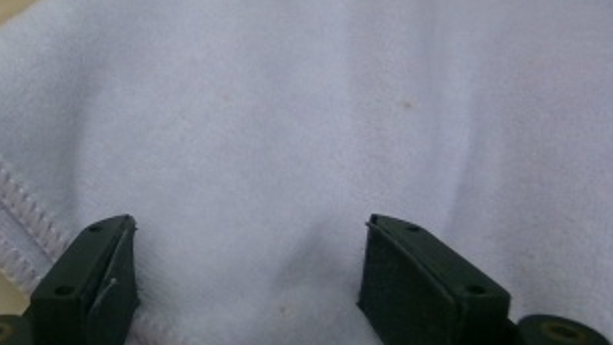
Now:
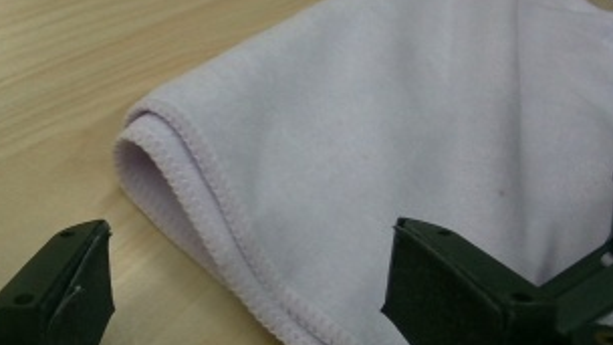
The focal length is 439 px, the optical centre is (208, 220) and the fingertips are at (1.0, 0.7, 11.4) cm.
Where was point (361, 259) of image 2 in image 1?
[211, 141]
